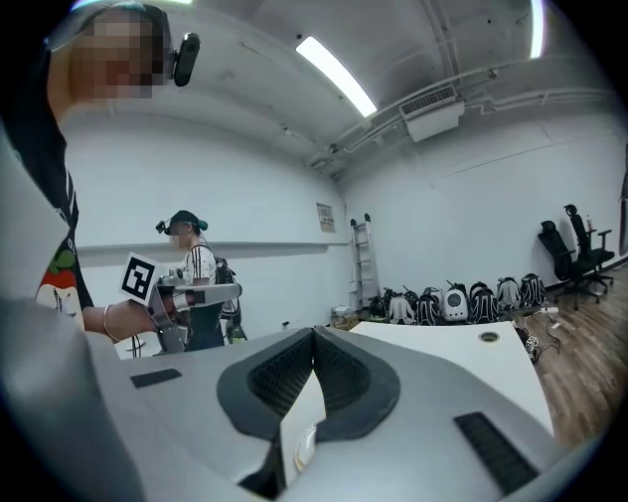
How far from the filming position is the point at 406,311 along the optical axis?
6.014 ft

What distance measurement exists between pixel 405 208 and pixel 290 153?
225.1 centimetres

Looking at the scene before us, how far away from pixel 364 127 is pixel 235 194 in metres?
2.299

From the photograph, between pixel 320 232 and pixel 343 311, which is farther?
pixel 320 232

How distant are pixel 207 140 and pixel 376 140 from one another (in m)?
2.768

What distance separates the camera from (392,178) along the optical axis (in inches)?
97.42

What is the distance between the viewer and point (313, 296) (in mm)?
2226

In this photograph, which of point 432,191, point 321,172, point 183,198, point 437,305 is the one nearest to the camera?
point 183,198

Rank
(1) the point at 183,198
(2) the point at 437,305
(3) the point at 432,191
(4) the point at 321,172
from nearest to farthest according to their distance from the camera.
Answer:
1. (1) the point at 183,198
2. (2) the point at 437,305
3. (3) the point at 432,191
4. (4) the point at 321,172

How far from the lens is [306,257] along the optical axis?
2.277m

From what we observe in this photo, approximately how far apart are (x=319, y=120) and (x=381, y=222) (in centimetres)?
207.3

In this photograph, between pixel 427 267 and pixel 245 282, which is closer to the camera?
pixel 245 282

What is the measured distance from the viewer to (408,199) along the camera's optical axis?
7.595ft

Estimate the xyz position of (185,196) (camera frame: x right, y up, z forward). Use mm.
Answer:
(-1304, 558, 1202)

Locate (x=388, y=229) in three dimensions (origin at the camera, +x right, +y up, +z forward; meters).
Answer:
(1.370, 0.407, 2.606)

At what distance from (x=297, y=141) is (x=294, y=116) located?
1.311ft

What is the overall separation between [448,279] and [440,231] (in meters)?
0.786

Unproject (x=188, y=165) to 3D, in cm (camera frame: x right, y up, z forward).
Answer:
(-137.4, 94.0, 123.0)

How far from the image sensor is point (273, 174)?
2.055 m

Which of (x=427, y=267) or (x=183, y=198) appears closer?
(x=183, y=198)

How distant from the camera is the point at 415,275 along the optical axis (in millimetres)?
2258

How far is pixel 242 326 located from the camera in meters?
1.455

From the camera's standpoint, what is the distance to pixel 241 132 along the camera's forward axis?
172.2 cm
